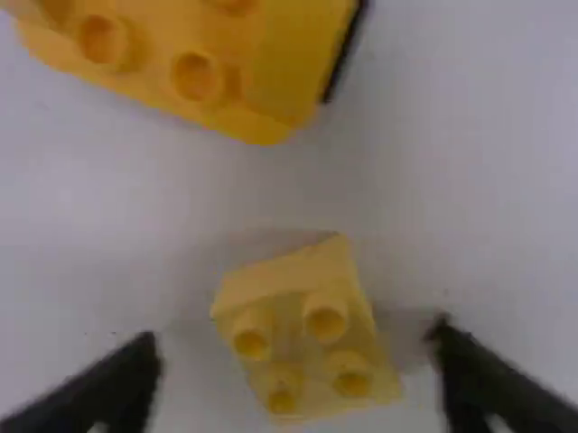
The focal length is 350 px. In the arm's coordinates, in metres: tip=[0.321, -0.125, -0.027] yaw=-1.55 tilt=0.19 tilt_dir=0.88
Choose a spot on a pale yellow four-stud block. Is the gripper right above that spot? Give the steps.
Pale yellow four-stud block: pixel (304, 333)
Going straight down, the gripper lands at: (298, 347)
Gap right in the image ≈ 0.003 m
Gap up in the image ≈ 0.017 m
Image right, in the arm's axes = (cos(yaw), sin(yaw)) = (cos(-1.55), sin(-1.55)) = (0.021, -1.000)
Image up, in the arm's axes = (-sin(yaw), cos(yaw)) = (1.000, 0.021)
Move = gap right × image right + gap up × image up = 0.003 × (0.021, -1.000) + 0.017 × (1.000, 0.021) = (0.017, -0.003) m
Target = tip + move = (0.321, -0.125) + (0.017, -0.003) = (0.338, -0.128) m
Length of the move = √(0.017² + (-0.003)²) = 0.017 m
Lined up (within 0.02 m)? 0.017 < 0.02, so yes
